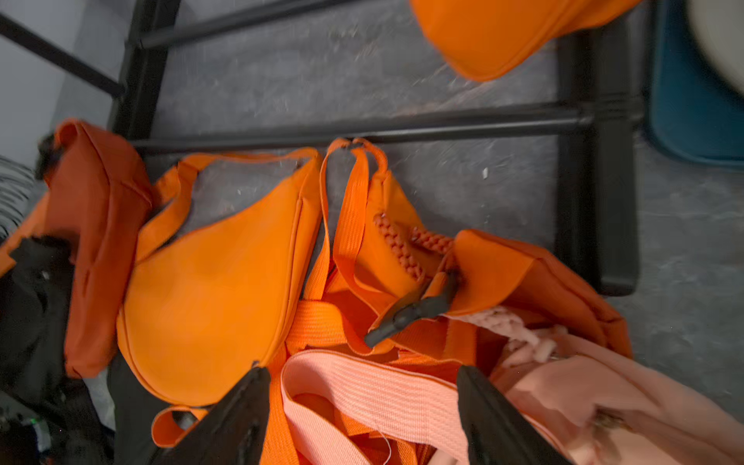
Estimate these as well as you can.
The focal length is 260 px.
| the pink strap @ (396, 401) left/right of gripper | Right |
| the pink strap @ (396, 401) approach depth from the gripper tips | 4.8 cm |
